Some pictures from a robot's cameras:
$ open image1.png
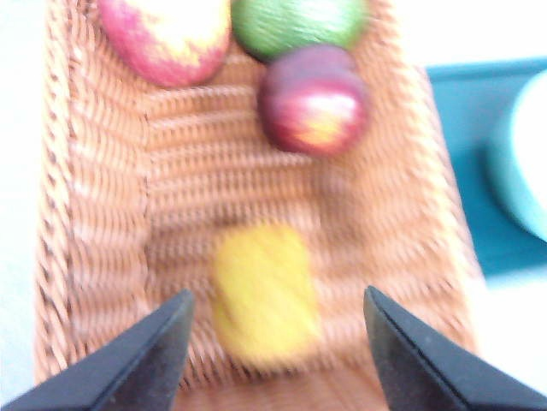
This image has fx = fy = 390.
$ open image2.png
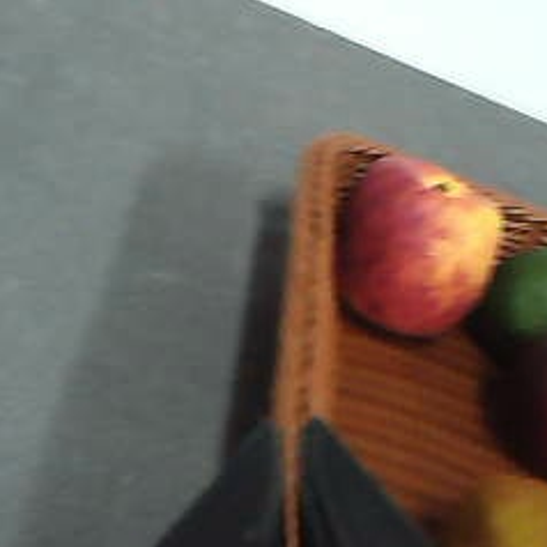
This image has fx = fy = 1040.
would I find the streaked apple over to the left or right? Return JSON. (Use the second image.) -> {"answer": "right"}
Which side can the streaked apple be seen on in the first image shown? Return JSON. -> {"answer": "left"}
